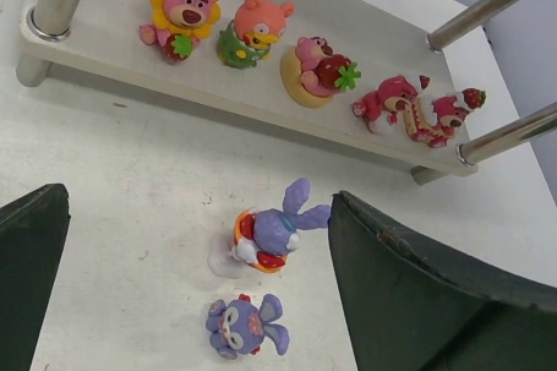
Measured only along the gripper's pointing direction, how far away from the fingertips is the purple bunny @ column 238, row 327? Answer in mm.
31 millimetres.
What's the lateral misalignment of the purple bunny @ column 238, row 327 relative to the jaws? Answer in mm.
Maybe 22 millimetres right.
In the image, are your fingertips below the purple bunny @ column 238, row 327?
No.
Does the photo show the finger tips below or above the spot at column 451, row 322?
In the photo, the finger tips are above the spot at column 451, row 322.
